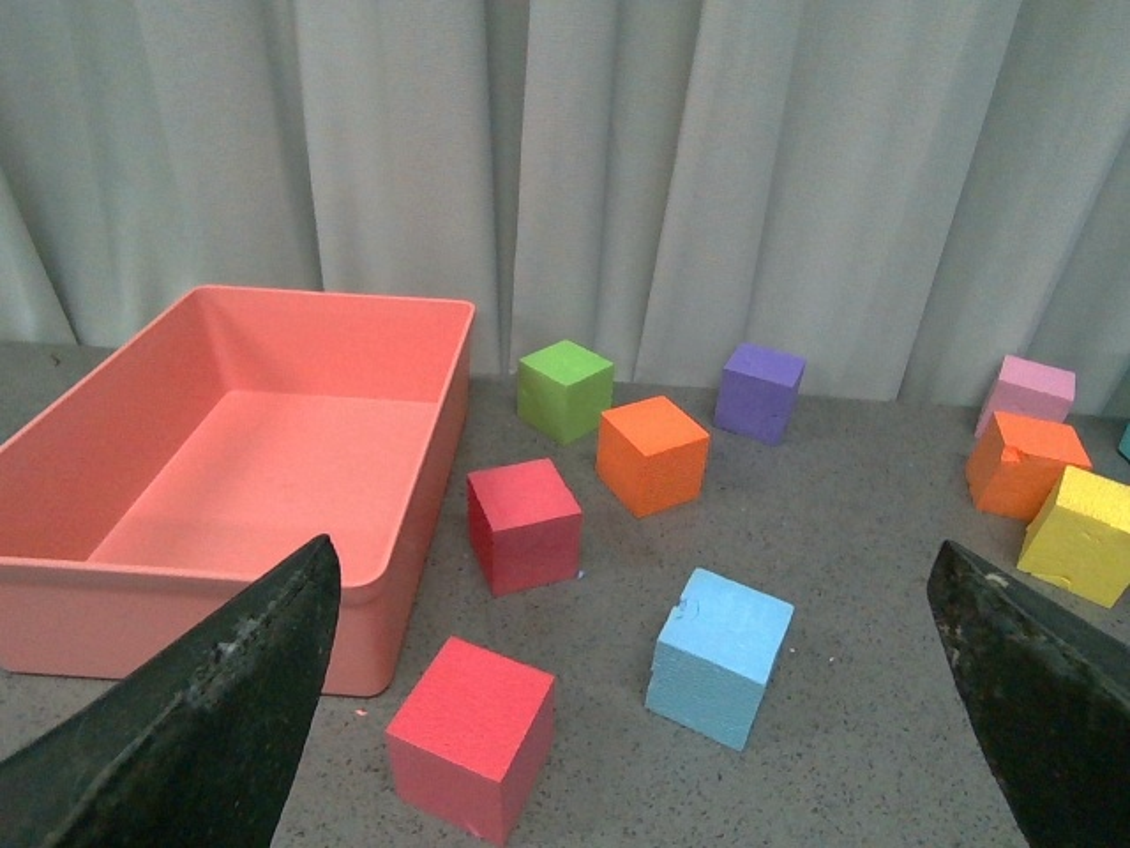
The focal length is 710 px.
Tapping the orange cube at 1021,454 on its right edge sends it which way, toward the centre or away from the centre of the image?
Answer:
toward the centre
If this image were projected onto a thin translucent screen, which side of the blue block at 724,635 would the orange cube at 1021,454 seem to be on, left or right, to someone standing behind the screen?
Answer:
left
